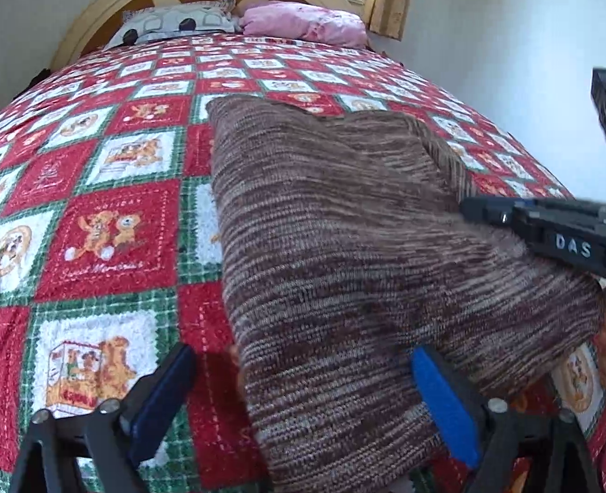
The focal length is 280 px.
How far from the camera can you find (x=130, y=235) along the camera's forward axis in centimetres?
14.6

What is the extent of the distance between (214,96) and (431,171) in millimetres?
276

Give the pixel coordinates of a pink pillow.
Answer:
(306, 20)

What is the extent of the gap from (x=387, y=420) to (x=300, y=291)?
0.06m

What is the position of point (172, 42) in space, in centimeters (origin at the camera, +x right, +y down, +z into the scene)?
(-46.4, -74.5, 74.5)

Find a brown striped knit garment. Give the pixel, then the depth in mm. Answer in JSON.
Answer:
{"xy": [348, 277], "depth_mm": 108}

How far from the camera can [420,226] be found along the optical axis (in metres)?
0.15

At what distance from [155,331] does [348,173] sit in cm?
13.2

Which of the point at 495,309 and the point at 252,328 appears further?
the point at 495,309

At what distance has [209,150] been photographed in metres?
0.22

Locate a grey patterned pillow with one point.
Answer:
(177, 22)

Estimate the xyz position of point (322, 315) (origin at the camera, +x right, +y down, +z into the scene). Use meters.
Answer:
(0.007, 0.025, 0.099)

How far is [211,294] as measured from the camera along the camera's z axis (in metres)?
0.13

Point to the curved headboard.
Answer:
[93,13]

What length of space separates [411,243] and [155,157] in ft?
0.67

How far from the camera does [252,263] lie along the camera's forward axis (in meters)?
0.11

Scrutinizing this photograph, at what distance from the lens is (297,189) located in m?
0.13

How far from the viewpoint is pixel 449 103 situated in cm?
61.0

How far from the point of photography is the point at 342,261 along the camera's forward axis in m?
0.11

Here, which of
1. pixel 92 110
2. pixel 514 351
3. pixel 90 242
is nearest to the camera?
pixel 514 351

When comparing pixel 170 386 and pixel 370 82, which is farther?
pixel 370 82
